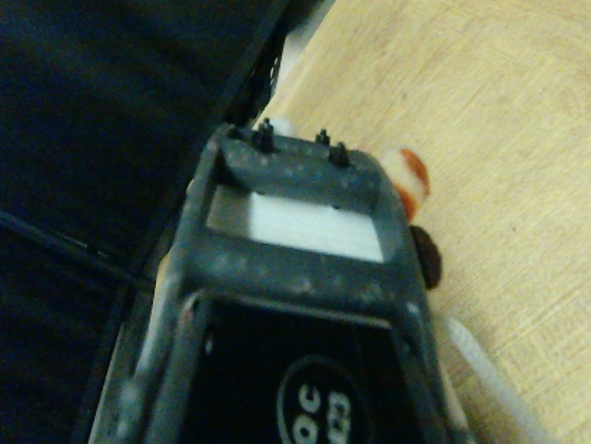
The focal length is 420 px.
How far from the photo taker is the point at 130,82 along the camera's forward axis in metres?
0.616

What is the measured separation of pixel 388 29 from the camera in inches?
17.52

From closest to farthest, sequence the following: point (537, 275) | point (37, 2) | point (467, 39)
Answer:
point (537, 275) → point (467, 39) → point (37, 2)

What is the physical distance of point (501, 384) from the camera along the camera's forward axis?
0.729 feet

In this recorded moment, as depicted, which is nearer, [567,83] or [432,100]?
[567,83]

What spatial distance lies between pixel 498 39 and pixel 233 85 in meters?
0.461

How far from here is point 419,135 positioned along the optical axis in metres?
0.339

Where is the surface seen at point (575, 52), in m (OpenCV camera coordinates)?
(0.173, -0.103, 0.250)

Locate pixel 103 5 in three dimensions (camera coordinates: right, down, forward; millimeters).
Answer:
(-284, -311, 547)

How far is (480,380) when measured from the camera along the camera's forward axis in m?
0.231

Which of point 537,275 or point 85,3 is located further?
point 85,3

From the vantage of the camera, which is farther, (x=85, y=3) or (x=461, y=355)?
(x=85, y=3)

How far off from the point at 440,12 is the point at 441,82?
0.094m

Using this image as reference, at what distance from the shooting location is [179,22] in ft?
1.957

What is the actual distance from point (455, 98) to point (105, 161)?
1.838 feet

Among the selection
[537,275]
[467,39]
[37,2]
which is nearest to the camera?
[537,275]

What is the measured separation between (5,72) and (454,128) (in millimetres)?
605

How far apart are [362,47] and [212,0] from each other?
282 mm

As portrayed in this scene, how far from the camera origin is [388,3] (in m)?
0.469

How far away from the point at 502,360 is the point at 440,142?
0.156 metres

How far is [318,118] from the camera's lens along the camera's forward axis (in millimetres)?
496

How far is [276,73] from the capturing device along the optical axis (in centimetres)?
67.4

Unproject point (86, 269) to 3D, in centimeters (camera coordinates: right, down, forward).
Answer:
(-37.9, 8.8, 75.0)
